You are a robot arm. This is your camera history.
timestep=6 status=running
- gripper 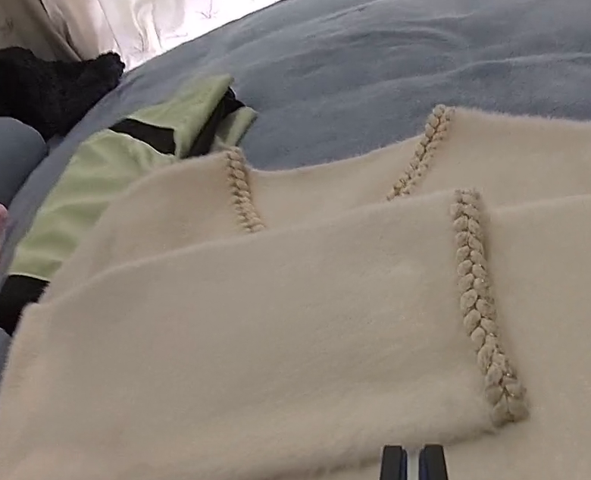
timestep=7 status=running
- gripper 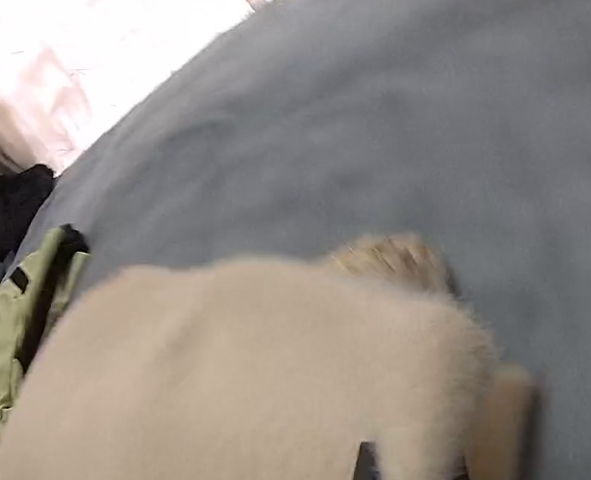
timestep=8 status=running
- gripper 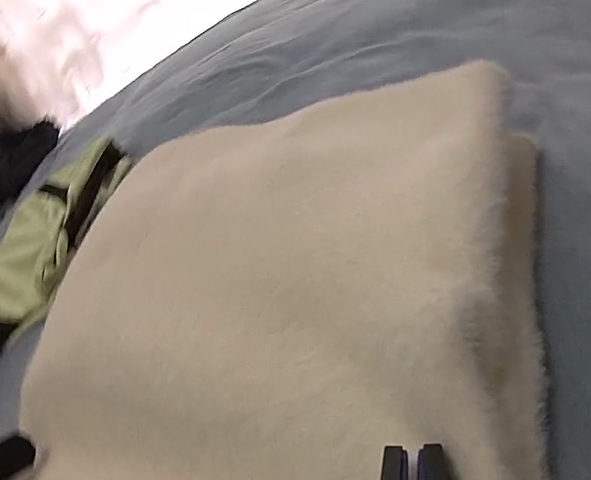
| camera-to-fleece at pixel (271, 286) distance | 0.174 metres |
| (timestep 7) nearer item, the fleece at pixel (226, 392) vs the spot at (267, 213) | the fleece at pixel (226, 392) |
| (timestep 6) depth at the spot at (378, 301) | 0.223 metres |
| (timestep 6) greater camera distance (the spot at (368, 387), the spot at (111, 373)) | the spot at (111, 373) |
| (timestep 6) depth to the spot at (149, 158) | 0.465 metres |
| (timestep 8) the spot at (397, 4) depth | 0.547 metres |
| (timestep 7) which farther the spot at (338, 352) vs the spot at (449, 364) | the spot at (338, 352) |
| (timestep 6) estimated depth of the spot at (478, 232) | 0.218 metres |
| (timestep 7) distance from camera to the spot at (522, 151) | 0.202 metres |
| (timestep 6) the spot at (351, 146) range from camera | 0.374 metres |
